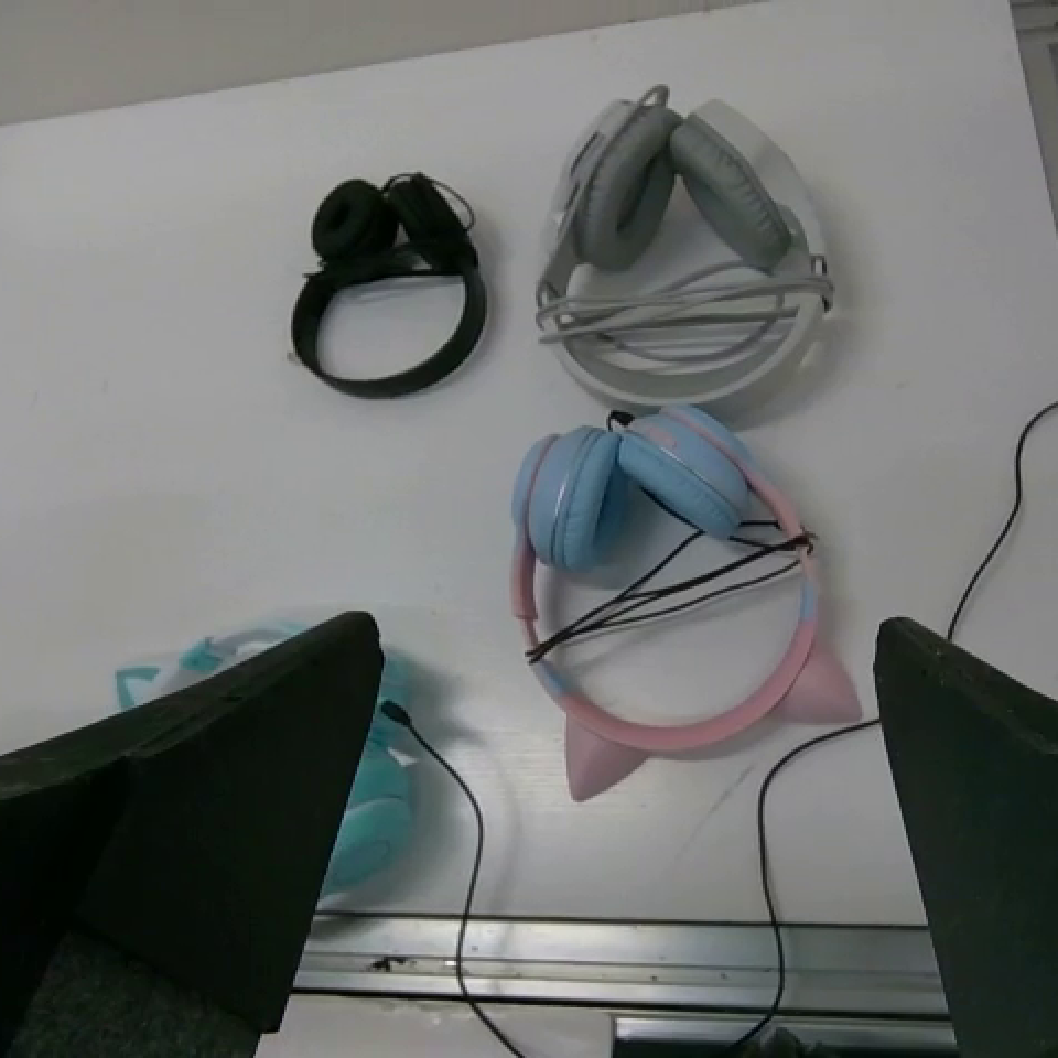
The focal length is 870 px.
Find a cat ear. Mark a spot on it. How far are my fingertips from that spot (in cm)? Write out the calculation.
Where the fingertips would meet: at (622, 634), depth ~ 14.9 cm
Cat ear: at (600, 761), depth ~ 49.6 cm
Forward = object depth - fingertip depth = 49.6 - 14.9 = 34.7 cm
Right of the fingertips ~ -2.6 cm
Down from the fingertips ~ 11.8 cm
Distance = sqrt(forward**2 + right**2 + down**2) = sqrt(34.7**2 + (-2.6)**2 + 11.8**2) = 36.7 cm
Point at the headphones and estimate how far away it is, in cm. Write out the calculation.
Pixel: (748, 188)
Edges: (547, 229), (831, 281)
Apparent size = sqrt((831 - 547)**2 + (281 - 229)**2) = 289 px
True size ~ 18.5 cm
Distance = focal length * true size / apparent size = 870 * 18.5 / 289 = 55.7 cm
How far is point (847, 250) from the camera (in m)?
0.60
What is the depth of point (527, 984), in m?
0.47
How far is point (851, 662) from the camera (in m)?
0.50
